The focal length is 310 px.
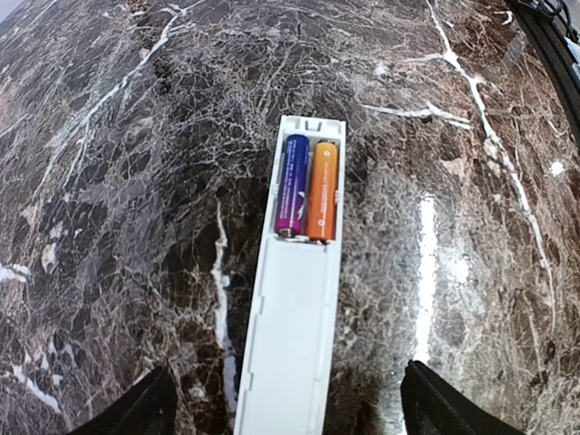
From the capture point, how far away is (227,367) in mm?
114

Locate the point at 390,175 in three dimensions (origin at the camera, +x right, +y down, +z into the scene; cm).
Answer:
(5.3, -2.2, 14.7)

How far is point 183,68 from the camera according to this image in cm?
18.1

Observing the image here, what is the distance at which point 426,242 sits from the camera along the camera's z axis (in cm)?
13.3

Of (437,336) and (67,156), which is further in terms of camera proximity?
(67,156)

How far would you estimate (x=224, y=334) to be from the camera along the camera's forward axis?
12.0 centimetres

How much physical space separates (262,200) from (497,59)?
23.1cm

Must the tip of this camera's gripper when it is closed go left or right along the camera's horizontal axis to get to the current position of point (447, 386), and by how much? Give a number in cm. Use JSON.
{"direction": "right", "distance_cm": 4.4}

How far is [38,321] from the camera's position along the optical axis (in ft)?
0.391

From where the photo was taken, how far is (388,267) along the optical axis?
0.425 ft

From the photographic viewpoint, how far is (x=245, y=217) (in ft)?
0.458

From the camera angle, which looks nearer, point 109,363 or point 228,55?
point 109,363

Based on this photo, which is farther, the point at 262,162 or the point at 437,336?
the point at 262,162

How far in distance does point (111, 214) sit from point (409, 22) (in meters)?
0.255

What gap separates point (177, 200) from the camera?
144 mm

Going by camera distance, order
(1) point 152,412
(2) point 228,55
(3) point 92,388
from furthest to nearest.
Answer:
(2) point 228,55 > (3) point 92,388 > (1) point 152,412

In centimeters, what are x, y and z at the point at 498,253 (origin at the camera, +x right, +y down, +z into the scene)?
(10.9, 1.7, 13.0)

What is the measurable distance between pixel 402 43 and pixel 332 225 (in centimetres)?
16.6

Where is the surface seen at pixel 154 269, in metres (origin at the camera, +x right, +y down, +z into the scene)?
(-0.057, 0.023, 0.130)

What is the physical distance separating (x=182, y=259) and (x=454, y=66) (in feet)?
0.715

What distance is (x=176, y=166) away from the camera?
0.151m

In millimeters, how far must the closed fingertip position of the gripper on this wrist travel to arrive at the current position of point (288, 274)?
38

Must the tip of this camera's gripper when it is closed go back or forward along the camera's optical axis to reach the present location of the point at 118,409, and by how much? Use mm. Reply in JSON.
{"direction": "back", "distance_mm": 30}

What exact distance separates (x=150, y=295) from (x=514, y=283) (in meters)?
0.174

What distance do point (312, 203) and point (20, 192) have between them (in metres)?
0.181

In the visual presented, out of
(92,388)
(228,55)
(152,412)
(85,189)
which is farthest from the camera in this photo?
(228,55)

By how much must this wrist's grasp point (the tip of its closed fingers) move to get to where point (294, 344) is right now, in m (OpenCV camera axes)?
(0.002, -0.012, 0.005)
